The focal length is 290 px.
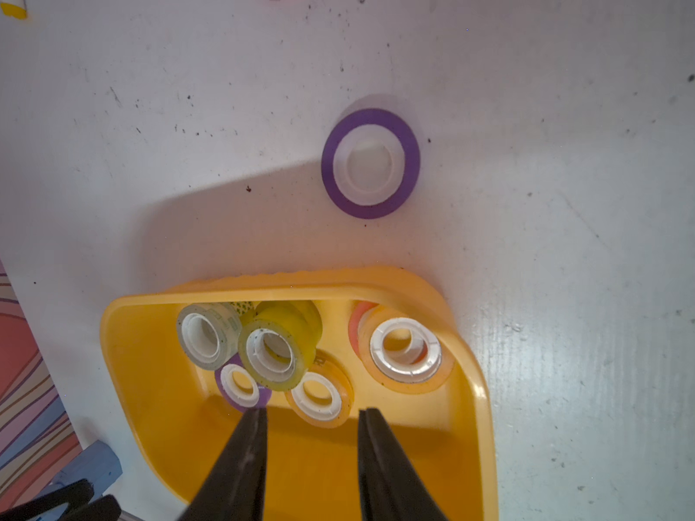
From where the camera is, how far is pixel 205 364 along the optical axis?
0.20 m

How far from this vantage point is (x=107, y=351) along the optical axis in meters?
0.19

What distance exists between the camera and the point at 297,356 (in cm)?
17.7

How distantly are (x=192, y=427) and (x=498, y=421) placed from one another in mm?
254

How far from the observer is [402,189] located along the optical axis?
161mm

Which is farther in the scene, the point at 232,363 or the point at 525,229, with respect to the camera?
the point at 232,363

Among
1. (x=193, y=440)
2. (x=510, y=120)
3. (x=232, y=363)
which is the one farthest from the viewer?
(x=193, y=440)

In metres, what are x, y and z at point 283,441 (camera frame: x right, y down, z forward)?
(-0.056, 0.145, 0.247)

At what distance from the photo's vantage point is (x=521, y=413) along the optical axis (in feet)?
0.59

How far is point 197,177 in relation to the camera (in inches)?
8.03

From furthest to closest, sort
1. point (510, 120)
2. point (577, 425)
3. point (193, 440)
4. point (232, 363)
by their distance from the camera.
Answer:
point (193, 440)
point (232, 363)
point (577, 425)
point (510, 120)

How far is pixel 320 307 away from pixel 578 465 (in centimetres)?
17.0

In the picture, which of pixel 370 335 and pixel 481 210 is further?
pixel 370 335

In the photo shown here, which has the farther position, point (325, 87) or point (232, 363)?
point (232, 363)

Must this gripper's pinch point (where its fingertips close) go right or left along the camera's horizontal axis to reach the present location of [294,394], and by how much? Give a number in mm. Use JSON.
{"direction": "left", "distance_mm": 33}

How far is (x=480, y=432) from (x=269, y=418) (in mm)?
187

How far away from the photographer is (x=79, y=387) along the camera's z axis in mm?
347

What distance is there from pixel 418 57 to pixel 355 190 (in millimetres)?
68

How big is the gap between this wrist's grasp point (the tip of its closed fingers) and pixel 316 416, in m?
0.14

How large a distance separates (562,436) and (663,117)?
153mm

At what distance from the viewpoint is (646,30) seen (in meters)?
0.12

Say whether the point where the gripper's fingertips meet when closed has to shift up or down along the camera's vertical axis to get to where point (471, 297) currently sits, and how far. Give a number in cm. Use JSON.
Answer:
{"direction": "up", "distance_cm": 3.2}

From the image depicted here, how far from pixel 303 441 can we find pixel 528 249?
0.21m

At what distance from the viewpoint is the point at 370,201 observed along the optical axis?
0.557 feet

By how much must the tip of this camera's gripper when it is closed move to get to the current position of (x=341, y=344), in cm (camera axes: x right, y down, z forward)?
(0.3, 0.4, 11.1)

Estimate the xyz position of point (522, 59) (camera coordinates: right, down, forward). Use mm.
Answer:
(76, -82, 136)

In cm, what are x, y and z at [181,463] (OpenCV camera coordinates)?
(-14.5, 16.5, 24.2)
